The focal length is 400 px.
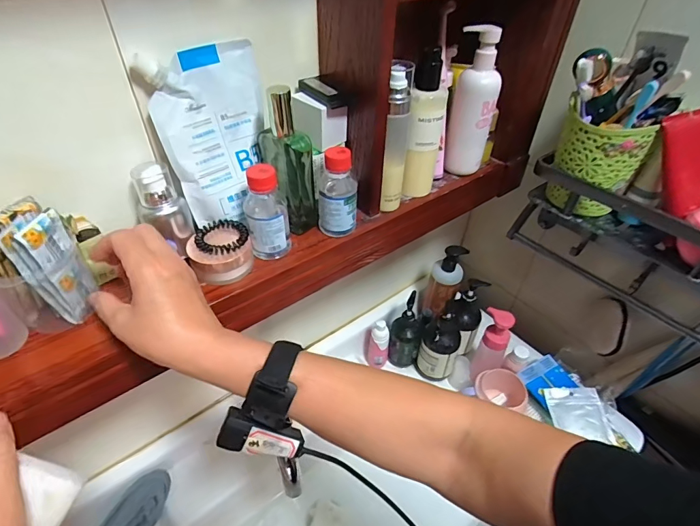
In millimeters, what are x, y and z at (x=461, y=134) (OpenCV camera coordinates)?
(153, -176, 546)

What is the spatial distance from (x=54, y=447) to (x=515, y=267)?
90.2 centimetres

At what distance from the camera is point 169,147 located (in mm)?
381

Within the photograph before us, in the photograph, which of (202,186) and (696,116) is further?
(696,116)

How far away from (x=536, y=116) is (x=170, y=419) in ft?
2.453

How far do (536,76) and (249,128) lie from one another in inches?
15.92

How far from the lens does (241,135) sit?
0.421 m

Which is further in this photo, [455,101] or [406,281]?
[406,281]

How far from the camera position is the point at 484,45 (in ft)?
1.590

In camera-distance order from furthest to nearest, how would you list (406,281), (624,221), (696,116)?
(406,281) > (624,221) > (696,116)

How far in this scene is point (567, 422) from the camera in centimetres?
68.7

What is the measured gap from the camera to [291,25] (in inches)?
16.52

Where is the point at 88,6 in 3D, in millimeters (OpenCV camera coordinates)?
(-215, -210, 326)

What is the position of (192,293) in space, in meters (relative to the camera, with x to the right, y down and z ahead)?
(-0.134, 0.026, 0.338)

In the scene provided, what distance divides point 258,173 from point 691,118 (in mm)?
492

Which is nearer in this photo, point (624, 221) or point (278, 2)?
point (278, 2)

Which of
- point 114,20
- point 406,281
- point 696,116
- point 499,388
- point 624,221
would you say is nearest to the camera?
point 114,20

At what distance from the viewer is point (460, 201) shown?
593mm

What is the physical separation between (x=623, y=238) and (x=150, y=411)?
2.492 feet

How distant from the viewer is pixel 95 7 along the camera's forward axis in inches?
12.76

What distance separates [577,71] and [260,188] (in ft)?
1.353

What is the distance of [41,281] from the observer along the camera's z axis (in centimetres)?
33.6

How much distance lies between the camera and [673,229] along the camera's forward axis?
18.91 inches
